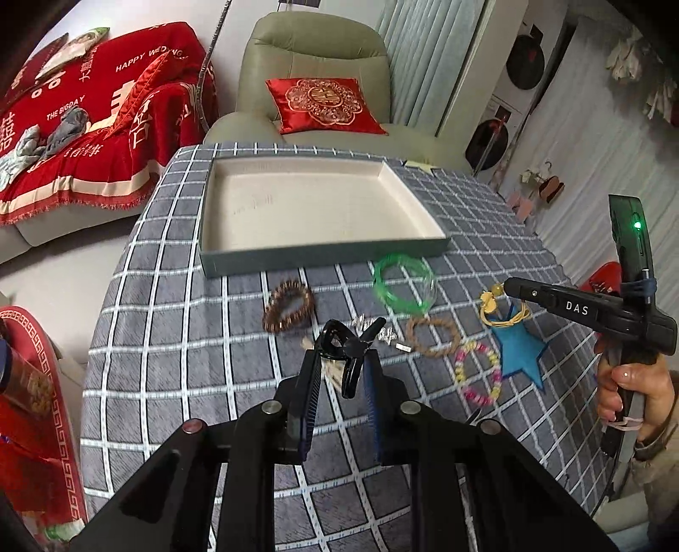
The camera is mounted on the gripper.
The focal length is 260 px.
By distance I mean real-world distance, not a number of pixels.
How much distance lies between the point at (352, 462) and the point at (217, 344), point to point?
=> 141 millimetres.
Work out how far the point at (276, 274) is from the point at (447, 412).
=> 208 millimetres.
In this picture, how far from the camera is the point at (276, 274)?
=> 255 millimetres.
Distance of the point at (447, 412) from camera < 90 millimetres? Yes or no?
=> No.
Tell me the distance from the camera to the point at (402, 164).
=> 520 millimetres.
Give me the depth of the point at (352, 462).
=> 163 millimetres.
Distance of the point at (498, 404) from the lens?
=> 215 millimetres.
I'd like the distance from the camera to the point at (217, 344).
=> 196 millimetres.
